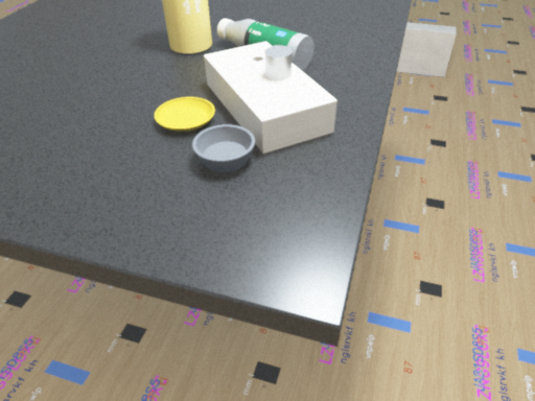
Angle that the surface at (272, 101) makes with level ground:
0°
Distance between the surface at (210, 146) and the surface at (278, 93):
98 millimetres
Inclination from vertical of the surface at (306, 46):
0°
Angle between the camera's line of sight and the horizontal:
43°
